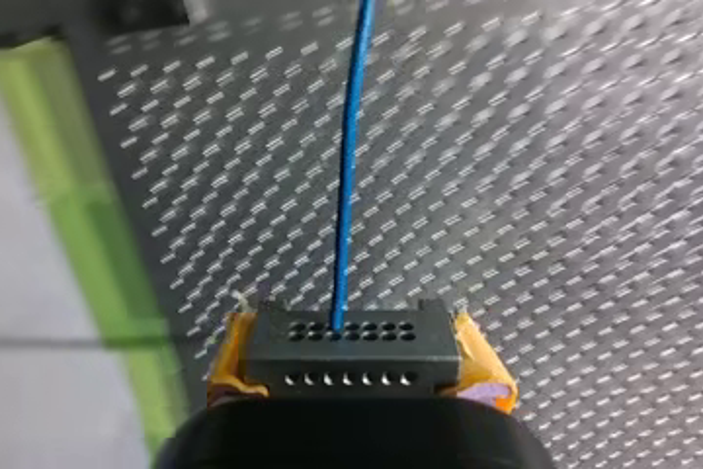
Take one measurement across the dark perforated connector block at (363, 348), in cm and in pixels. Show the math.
Real span ~ 4.0 cm
Opposite edges: (247, 348), (455, 348)
Apparent span = 455 - 247 = 208 px
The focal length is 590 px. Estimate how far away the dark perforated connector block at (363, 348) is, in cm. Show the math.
Depth = focal length * real span / apparent span = 590 * 4.0 / 208 = 11.3 cm
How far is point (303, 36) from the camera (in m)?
0.321
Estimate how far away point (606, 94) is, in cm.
32.2
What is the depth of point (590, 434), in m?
0.429
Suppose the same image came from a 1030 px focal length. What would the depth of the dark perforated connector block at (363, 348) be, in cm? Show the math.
Depth = focal length * real span / apparent span = 1030 * 4.0 / 208 = 19.8 cm
